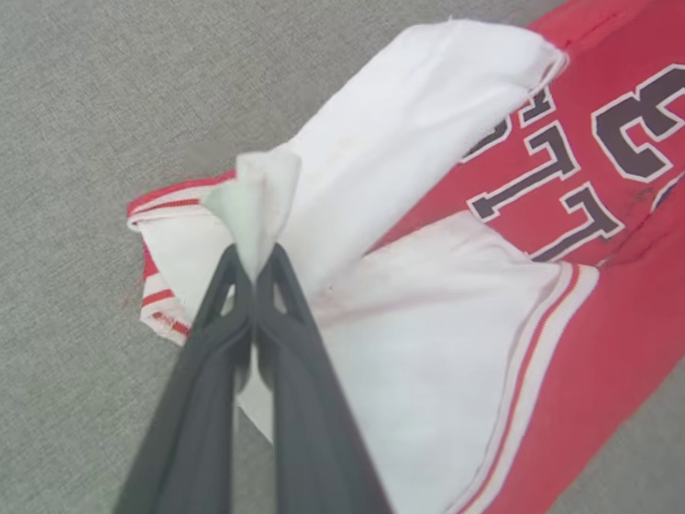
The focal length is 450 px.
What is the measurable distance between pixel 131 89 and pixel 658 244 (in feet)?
0.91

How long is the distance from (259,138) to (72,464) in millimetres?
169

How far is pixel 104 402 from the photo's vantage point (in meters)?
0.18

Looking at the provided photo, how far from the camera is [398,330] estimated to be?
201 mm

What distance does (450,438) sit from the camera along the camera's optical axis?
0.647 feet

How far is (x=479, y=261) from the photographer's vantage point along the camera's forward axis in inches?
8.59

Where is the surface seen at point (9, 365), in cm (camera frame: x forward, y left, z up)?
(17.9, 14.4, -4.9)

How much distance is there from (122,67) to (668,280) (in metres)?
0.30

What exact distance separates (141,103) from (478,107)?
16.5 cm

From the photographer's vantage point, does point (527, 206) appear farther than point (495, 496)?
Yes

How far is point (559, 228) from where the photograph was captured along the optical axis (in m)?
0.24

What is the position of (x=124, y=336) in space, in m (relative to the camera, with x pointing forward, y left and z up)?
(0.190, 0.096, -0.036)

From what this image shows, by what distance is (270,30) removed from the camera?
241 millimetres

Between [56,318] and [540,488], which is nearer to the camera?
[56,318]

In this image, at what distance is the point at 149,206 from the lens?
0.667 feet

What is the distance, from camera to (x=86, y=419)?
18.0 cm

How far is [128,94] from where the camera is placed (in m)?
0.22

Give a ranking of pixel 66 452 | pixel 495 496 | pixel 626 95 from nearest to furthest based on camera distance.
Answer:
pixel 66 452 < pixel 495 496 < pixel 626 95

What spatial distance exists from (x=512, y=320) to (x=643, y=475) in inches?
3.99

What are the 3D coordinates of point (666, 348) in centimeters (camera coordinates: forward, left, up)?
(22.8, -14.8, -4.1)

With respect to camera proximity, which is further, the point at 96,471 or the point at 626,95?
the point at 626,95

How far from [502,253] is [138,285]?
16.9 cm

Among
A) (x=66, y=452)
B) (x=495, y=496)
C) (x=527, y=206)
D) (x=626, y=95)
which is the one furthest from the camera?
(x=626, y=95)
